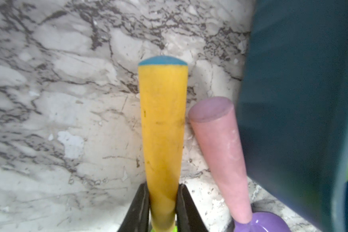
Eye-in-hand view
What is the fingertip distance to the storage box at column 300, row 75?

4.0 inches

